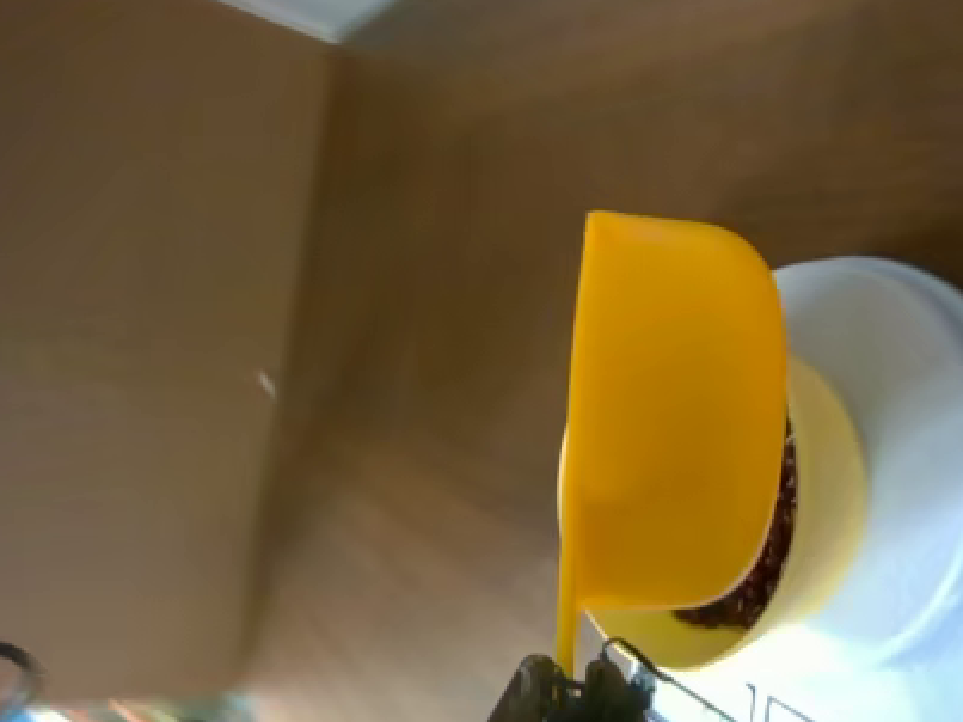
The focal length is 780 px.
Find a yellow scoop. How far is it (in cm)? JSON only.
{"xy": [677, 362], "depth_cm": 10.1}
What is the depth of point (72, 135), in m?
0.788
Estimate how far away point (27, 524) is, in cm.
84.2
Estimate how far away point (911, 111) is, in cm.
28.9
